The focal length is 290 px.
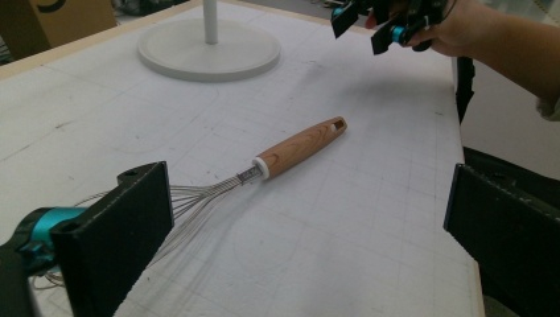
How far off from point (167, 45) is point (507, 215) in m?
0.442

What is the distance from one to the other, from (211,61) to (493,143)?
4.969 ft

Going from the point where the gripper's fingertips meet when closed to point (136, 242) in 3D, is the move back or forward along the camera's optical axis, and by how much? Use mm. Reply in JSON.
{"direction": "back", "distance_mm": 39}

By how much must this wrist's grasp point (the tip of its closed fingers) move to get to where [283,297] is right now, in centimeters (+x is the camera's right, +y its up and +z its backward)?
(-0.8, -7.9, -6.3)

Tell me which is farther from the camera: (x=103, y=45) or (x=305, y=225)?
(x=103, y=45)

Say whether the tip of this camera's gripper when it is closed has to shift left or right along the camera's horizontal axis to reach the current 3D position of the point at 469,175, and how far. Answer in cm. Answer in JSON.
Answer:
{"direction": "right", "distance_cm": 4.7}

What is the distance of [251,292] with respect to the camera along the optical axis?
0.582ft

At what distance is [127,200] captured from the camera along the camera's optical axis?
7.1 cm

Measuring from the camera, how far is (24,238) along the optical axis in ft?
0.221

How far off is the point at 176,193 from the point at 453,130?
0.319 m

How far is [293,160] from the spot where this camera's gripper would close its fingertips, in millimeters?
142

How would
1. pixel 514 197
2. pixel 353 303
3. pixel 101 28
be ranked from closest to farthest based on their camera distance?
pixel 514 197 < pixel 353 303 < pixel 101 28

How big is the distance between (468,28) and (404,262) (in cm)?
31.4

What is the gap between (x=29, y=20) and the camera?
4.428 ft

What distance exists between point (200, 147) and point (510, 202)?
0.800ft

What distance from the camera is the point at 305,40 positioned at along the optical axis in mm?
517

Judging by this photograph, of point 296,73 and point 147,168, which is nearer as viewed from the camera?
point 147,168

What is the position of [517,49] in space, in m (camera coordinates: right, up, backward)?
(0.313, 0.144, -0.376)

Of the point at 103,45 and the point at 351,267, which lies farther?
the point at 103,45

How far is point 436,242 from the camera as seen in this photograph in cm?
22.0

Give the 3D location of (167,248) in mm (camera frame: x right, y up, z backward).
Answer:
(-76, -61, -192)

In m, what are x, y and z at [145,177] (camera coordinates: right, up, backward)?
(-0.037, -0.005, -0.080)

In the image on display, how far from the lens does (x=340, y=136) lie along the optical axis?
0.309 m

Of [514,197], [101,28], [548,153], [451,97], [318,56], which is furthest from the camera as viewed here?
[101,28]

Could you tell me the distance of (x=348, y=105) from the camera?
36.2 centimetres

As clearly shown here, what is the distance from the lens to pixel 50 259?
0.066 metres

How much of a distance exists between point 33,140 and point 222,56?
0.793 ft
